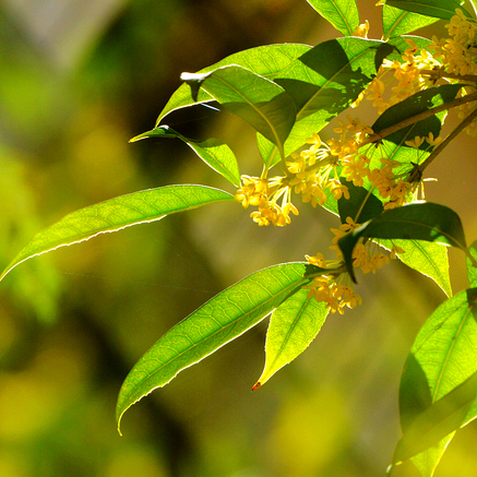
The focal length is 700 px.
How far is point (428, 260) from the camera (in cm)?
32.6
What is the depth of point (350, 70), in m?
0.264
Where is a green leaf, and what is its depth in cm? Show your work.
Position in the image: (116, 217)
Edges: (2, 272), (231, 195)
Span in the image = sqrt((231 - 2)**2 + (272 - 195)**2) = 242 px
Actual span ~ 10.1 cm
Depth = focal length * actual span / span in the image = 700 * 10.1 / 242 = 29.2 cm
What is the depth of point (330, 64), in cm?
26.1
